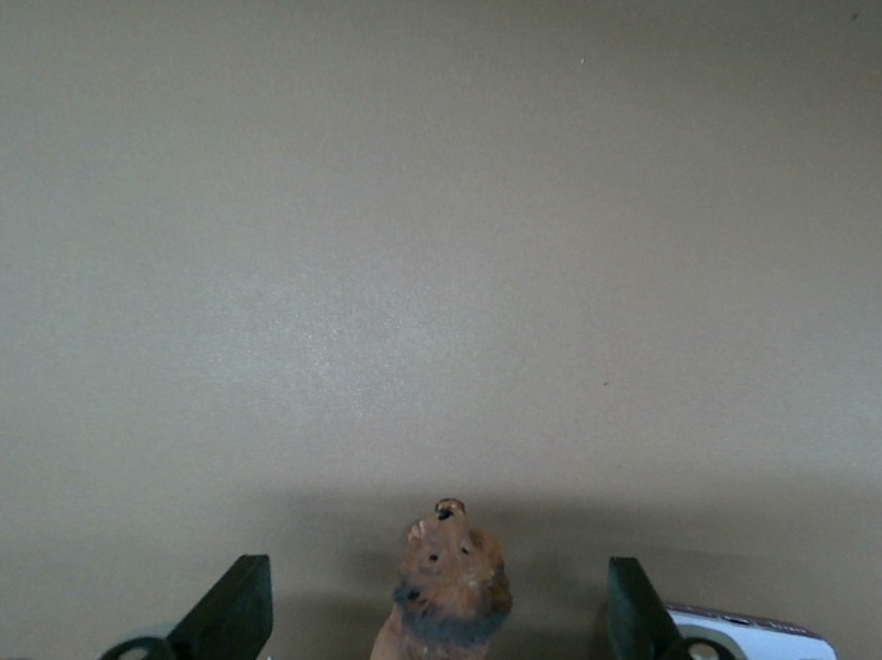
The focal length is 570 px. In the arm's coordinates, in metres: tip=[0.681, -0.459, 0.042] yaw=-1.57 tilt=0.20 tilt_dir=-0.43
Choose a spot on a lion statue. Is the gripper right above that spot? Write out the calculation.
Lion statue: at (442, 619)
Going straight down, the gripper lands at: (441, 569)
Offset right in the image ~ 0.000 m
Offset up in the image ~ -0.011 m
Image right, in the arm's axes = (cos(yaw), sin(yaw)) = (cos(-1.57), sin(-1.57)) = (0.001, -1.000)
Image up, in the arm's axes = (-sin(yaw), cos(yaw)) = (1.000, 0.001)
Move = offset right * image right + offset up * image up = 0.000 * (0.001, -1.000) + (-0.011) * (1.000, 0.001) = (-0.011, 0.000) m
Target = tip + move = (0.681, -0.459) + (-0.011, 0.000) = (0.670, -0.459) m
Distance to move = sqrt((-0.011)**2 + 0.000**2) = 0.011 m
Lined up (within 0.02 m)? 0.011 < 0.02, so yes
